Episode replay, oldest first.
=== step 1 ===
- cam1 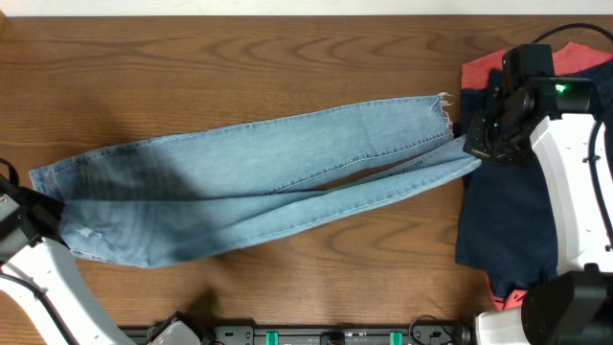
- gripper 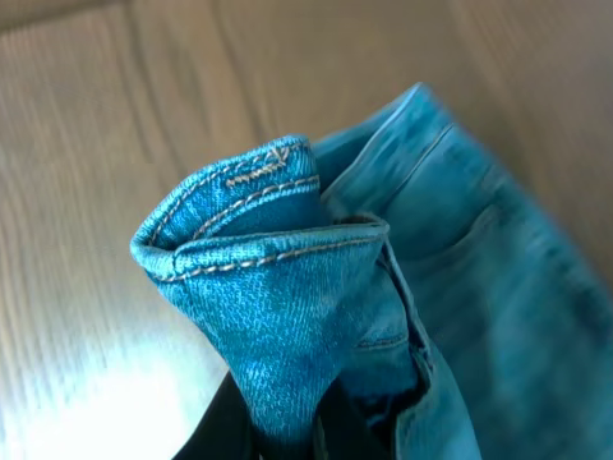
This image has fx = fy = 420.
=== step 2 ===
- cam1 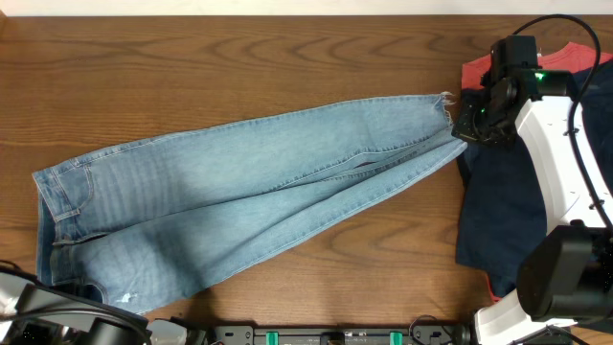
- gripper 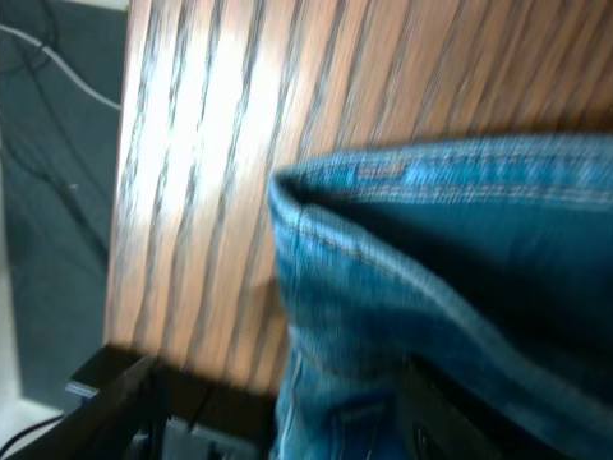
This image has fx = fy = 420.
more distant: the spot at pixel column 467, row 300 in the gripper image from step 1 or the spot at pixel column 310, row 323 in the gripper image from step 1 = the spot at pixel column 467, row 300 in the gripper image from step 1
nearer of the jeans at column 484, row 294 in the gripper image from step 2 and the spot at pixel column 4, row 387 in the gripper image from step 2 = the jeans at column 484, row 294 in the gripper image from step 2
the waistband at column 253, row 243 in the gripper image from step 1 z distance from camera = 6.7 centimeters
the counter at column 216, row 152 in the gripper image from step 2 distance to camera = 10.6 centimeters
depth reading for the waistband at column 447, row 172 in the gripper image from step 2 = 9.7 centimeters
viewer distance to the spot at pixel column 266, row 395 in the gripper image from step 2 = 12.8 centimeters
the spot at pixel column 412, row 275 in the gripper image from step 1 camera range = 27.7 centimeters
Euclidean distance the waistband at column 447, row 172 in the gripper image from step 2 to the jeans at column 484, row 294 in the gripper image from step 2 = 3.1 centimeters
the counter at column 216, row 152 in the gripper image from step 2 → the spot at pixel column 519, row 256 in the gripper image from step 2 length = 7.7 centimeters
